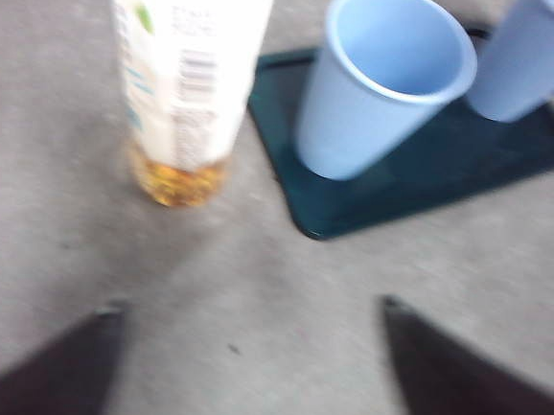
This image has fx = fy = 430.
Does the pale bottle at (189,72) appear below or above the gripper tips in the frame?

above

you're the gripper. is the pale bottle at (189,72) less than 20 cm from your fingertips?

yes

